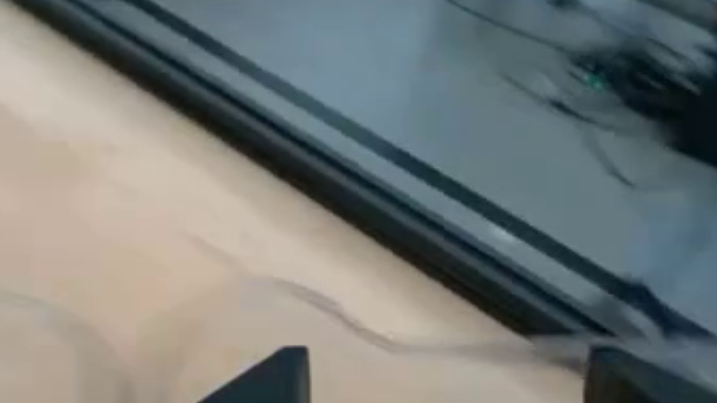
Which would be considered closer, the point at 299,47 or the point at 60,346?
the point at 60,346

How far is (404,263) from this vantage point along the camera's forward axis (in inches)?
12.77

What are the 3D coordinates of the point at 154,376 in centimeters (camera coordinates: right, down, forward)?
(-7.5, 6.5, 25.2)

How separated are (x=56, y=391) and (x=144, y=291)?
2.14 inches

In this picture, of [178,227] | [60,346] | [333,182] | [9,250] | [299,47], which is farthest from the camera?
[299,47]

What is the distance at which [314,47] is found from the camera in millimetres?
2138

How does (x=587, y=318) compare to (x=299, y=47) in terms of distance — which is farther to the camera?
(x=299, y=47)

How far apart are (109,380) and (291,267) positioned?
9.2cm

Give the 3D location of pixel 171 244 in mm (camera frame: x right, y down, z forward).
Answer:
(-82, 19, 304)

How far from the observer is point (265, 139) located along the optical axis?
1.170 feet

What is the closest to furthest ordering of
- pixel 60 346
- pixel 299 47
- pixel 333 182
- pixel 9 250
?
pixel 60 346 → pixel 9 250 → pixel 333 182 → pixel 299 47

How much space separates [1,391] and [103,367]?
0.111ft

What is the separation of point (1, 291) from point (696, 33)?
252.8 centimetres

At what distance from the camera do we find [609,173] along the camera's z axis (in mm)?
1958

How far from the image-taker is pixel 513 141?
77.57 inches

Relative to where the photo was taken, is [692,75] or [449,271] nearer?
[449,271]

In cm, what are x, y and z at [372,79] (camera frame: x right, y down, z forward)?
(4.2, -35.3, 206.3)

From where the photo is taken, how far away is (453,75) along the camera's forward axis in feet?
7.17

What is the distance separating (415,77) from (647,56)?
2.765 ft

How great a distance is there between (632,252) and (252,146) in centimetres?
154.9

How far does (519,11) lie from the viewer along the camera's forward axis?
104.83 inches

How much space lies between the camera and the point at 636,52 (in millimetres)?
2372

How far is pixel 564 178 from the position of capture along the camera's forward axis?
188.8 cm
